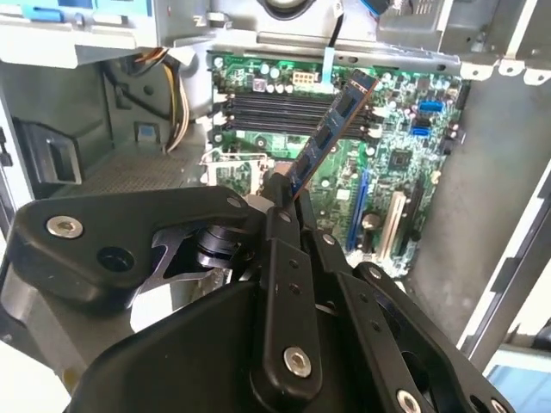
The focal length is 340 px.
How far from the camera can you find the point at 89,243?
6.9 centimetres

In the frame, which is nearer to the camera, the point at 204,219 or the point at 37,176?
the point at 204,219

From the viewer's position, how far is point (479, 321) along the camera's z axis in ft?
0.843

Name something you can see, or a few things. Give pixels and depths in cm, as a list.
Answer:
- ram (331, 132): 13.7 cm

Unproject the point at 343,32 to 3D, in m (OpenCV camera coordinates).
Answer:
(0.063, -0.161, 0.314)

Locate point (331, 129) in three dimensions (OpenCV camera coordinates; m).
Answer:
(0.023, -0.031, 0.138)

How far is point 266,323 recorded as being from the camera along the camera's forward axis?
0.068 meters

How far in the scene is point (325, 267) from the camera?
104mm

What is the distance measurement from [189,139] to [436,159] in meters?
0.260

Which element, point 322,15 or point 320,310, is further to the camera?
point 322,15

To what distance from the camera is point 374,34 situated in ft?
1.030

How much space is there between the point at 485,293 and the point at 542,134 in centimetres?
11.9

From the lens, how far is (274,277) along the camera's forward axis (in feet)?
0.270

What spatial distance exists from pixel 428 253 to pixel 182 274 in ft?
1.150

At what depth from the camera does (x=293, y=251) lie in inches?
3.86

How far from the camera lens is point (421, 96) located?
0.325 meters

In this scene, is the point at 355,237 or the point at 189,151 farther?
the point at 355,237

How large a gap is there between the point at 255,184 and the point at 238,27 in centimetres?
15.1
